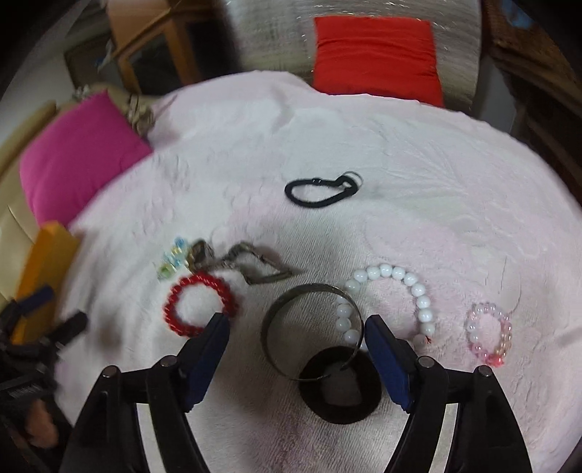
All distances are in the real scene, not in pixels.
Euclidean distance the point at (169, 222) to the point at (346, 68): 62.5 cm.
distance from camera to the point at (387, 91): 44.9 cm.
measured depth of the point at (127, 309): 16.6 cm.
